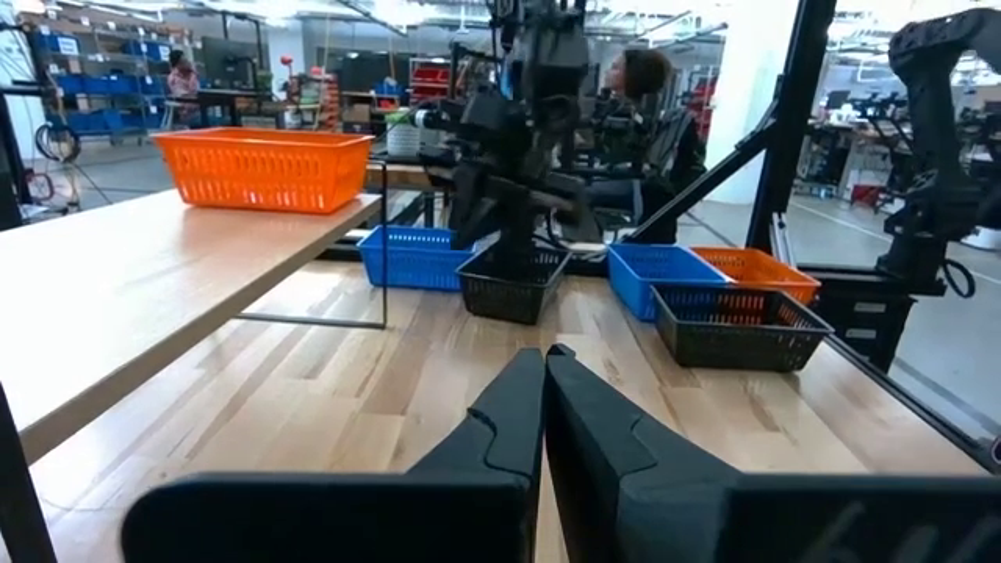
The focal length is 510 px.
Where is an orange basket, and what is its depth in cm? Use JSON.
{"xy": [793, 282], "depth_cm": 60.2}
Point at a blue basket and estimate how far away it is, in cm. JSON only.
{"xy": [665, 257], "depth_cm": 70.8}
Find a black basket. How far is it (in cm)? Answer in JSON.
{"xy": [728, 327], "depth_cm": 47.7}
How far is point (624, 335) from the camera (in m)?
0.567
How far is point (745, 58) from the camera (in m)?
4.134
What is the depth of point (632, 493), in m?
0.055
